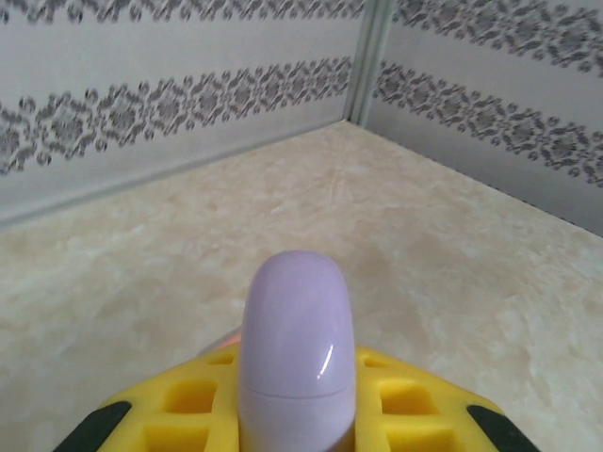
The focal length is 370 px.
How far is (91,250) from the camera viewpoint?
0.347 meters

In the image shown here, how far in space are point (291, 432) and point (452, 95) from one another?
2.205ft

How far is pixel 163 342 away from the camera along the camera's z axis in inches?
11.06

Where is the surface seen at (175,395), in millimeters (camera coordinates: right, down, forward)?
(-22, 31, 69)

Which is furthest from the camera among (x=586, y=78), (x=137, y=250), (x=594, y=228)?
(x=594, y=228)

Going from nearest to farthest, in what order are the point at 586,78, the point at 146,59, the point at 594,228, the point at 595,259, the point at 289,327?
the point at 289,327
the point at 146,59
the point at 595,259
the point at 586,78
the point at 594,228

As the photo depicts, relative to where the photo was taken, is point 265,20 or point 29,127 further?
point 265,20

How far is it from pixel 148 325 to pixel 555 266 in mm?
438

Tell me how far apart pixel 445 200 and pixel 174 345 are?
0.400 m

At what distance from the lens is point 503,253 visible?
43.0cm

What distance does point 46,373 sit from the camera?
0.250 meters

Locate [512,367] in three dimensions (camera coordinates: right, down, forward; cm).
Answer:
(18.0, 11.5, 30.4)

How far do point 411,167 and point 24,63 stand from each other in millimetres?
496

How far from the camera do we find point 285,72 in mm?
576

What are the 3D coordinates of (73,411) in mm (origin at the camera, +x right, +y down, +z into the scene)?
(-142, 116, 234)

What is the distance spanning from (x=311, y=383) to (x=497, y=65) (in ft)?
2.118

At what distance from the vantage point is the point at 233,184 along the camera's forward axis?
1.543 ft

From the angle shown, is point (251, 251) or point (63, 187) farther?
point (63, 187)

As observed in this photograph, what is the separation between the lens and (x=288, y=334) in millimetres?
63

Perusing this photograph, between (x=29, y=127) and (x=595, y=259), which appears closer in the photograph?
(x=29, y=127)

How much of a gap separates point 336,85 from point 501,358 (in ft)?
1.773

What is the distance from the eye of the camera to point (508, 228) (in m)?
0.475

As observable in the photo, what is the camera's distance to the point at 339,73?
67.6 cm
